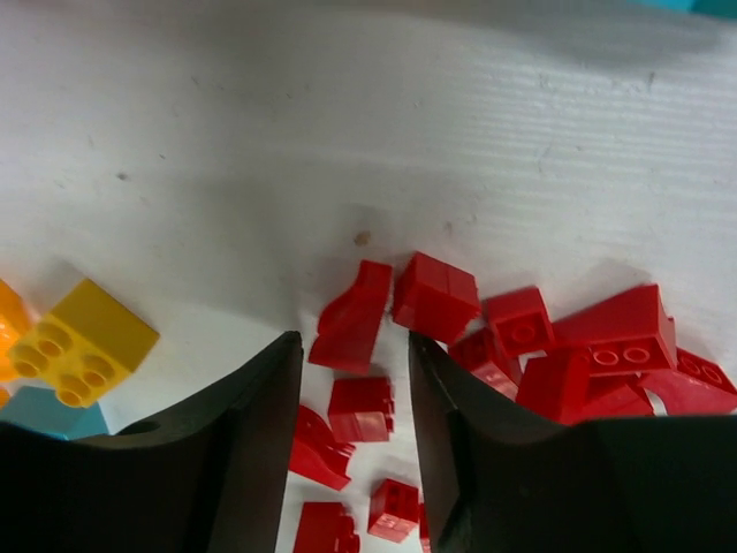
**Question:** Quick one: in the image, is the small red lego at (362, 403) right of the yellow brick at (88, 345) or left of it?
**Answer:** right

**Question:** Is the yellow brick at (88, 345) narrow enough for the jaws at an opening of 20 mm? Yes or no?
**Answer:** no

